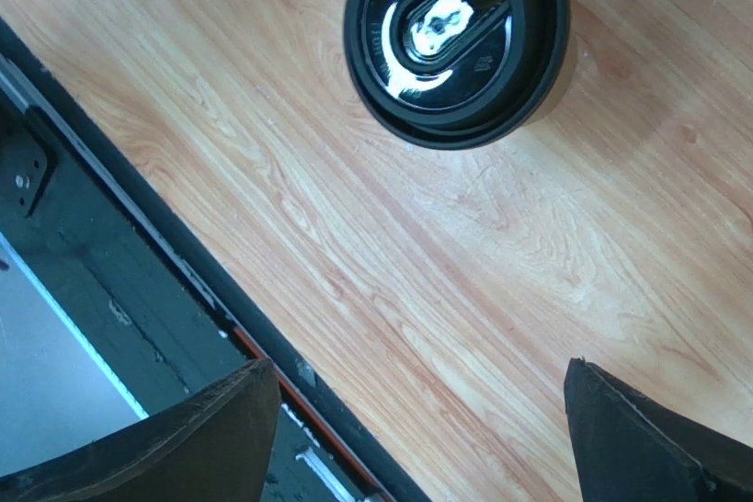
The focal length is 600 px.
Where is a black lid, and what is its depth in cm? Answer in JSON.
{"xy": [455, 40], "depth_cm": 21.1}
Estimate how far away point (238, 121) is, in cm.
39.5
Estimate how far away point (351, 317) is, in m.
0.389
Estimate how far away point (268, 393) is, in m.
0.142
